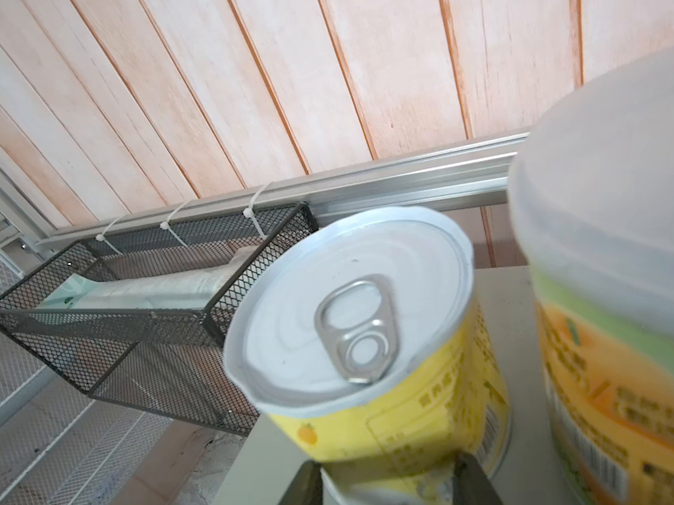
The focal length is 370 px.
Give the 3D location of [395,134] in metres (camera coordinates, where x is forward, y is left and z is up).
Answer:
(0.271, -0.044, 0.081)

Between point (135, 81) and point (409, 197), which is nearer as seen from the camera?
point (409, 197)

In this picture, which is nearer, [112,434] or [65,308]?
[65,308]

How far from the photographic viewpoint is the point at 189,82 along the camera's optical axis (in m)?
0.327

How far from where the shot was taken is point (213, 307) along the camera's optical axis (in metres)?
0.210

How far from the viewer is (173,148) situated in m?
0.380

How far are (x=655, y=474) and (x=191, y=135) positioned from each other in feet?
1.251

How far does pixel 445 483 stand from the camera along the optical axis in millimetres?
90

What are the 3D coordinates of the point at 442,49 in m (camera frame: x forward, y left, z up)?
(0.227, -0.067, 0.118)

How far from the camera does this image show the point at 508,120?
23.1 centimetres

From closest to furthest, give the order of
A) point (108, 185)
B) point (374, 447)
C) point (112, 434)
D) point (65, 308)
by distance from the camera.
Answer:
point (374, 447), point (65, 308), point (108, 185), point (112, 434)

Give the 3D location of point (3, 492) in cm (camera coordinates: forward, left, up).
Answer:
(49.4, 40.6, -28.0)

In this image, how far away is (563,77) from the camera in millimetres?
205

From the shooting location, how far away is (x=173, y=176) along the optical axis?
40.3cm

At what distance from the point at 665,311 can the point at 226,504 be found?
155mm

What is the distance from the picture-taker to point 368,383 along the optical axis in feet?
0.236

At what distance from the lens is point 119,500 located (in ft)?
2.011

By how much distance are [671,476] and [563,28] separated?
0.217 m

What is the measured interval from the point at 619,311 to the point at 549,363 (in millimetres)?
35

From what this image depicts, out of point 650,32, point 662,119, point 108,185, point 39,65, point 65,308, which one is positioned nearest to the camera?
point 662,119

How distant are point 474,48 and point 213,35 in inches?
7.53

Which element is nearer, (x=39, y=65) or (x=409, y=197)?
(x=409, y=197)

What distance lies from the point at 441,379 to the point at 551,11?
0.211 meters
